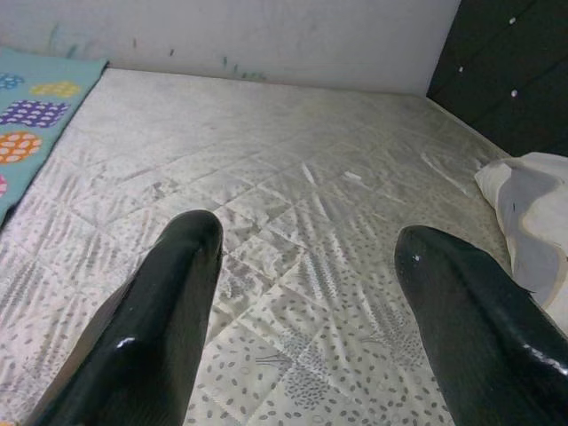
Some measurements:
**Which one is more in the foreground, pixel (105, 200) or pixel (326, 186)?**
Pixel (105, 200) is nearer.

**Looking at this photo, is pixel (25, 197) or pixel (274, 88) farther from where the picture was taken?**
Pixel (274, 88) is the farther one.

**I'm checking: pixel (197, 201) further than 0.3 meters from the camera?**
Yes.

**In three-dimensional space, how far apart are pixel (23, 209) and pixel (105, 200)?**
Approximately 0.124 meters.

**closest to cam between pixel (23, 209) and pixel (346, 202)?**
Looks like pixel (23, 209).

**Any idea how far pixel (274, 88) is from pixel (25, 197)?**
Around 0.900 meters, point to point.

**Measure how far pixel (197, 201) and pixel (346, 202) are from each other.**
Estimated: 0.308 meters.

